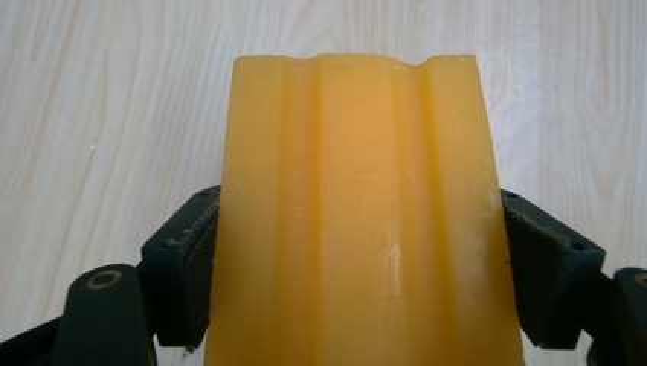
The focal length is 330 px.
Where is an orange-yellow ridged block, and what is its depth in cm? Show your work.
Position in the image: (362, 278)
Opposite edges: (220, 210), (501, 210)
Apparent span = 501 - 220 = 281 px
Real span: about 6.6 cm
Depth = focal length * real span / apparent span = 330 * 6.6 / 281 = 7.8 cm
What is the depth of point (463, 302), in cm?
7.3
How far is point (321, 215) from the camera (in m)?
0.08
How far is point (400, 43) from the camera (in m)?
0.20
